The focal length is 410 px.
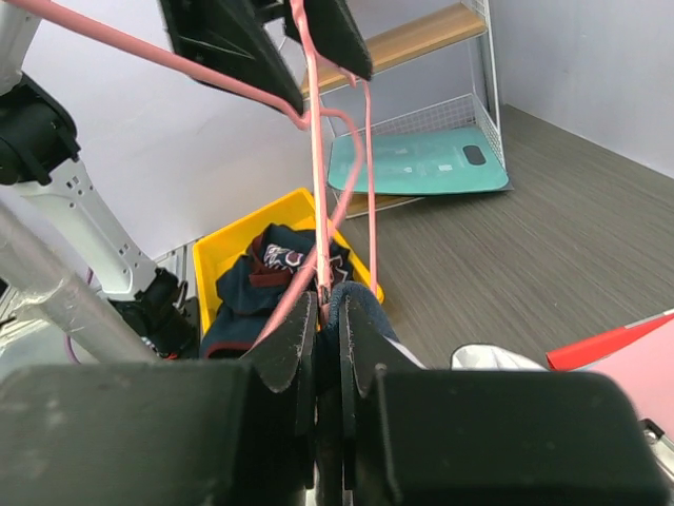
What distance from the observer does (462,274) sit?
0.59 metres

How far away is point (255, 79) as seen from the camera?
228 millimetres

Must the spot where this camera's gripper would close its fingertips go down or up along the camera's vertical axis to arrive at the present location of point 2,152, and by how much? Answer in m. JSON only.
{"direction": "up", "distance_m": 0.117}

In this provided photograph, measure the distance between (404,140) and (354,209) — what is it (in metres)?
0.19

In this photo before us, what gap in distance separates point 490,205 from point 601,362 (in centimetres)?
33.3

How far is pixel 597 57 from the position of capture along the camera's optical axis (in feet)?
2.06

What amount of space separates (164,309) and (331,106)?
51.5 cm

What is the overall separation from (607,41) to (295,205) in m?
0.57

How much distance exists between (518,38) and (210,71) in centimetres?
76.0

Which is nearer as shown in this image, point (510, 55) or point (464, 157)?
point (464, 157)

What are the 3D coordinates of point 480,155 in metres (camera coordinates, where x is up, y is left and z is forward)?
(0.179, -0.263, 0.761)

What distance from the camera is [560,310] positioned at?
1.614 ft

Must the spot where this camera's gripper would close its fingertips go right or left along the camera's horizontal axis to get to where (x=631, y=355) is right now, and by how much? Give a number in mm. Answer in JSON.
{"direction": "right", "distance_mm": 289}

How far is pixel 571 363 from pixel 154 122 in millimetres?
781

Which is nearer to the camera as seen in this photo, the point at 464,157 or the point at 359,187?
the point at 359,187

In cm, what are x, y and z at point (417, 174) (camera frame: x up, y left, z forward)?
(13.7, -13.9, 72.7)

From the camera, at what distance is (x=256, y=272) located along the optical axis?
61.9 centimetres

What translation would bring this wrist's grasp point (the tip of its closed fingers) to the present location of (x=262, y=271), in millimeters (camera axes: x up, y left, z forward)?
(-11, 112, 477)

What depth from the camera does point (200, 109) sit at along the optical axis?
789mm

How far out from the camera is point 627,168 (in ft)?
2.08

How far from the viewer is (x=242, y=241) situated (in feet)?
2.67

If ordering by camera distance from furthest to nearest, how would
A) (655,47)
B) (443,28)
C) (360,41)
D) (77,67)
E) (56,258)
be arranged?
(77,67)
(443,28)
(655,47)
(360,41)
(56,258)

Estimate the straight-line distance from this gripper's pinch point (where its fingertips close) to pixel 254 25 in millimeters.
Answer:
151

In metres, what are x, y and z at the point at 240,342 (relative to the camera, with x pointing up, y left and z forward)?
(-0.116, 0.127, 0.533)

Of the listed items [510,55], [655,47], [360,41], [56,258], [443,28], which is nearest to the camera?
[56,258]

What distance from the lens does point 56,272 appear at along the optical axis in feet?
0.58
